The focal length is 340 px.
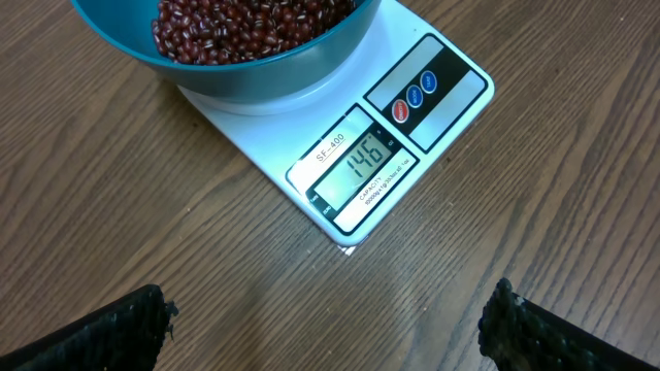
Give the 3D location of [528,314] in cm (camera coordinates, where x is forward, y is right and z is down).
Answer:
(7.8, 4.7, 3.0)

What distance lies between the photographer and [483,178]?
0.733 feet

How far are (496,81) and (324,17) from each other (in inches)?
5.25

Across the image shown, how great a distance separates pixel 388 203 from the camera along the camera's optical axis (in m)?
0.209

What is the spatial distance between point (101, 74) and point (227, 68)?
18.7 centimetres

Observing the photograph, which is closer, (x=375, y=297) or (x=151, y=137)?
(x=375, y=297)

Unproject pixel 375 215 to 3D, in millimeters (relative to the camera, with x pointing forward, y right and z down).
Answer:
(207, 28, 18)

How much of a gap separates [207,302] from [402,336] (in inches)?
4.85

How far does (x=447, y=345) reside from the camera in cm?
19.9

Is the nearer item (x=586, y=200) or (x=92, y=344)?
(x=92, y=344)

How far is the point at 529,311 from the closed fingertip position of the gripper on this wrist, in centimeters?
5.1

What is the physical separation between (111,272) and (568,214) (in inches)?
11.87

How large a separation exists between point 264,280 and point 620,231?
0.750 ft

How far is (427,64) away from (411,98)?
0.089 feet

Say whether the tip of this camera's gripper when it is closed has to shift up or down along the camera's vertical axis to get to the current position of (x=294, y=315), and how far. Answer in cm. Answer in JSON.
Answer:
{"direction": "down", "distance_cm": 4.7}

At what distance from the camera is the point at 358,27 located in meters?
0.156

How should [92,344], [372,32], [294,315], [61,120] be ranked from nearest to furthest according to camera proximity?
1. [92,344]
2. [294,315]
3. [372,32]
4. [61,120]

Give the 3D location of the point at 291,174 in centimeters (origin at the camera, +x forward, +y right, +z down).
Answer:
(21.0, -2.5, -0.8)

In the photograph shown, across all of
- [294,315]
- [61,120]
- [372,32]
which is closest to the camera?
[294,315]

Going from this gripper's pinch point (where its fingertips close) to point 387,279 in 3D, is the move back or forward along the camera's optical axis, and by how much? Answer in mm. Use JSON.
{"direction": "forward", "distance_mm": 115}

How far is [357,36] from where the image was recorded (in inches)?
6.64

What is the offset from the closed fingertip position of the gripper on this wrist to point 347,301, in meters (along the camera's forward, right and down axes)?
(0.113, 0.011, 0.038)

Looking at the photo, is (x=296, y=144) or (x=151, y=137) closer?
(x=296, y=144)

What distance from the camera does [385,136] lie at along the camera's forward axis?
216mm

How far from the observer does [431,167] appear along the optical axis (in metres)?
0.227

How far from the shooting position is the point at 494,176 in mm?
223

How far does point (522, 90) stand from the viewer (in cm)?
23.8
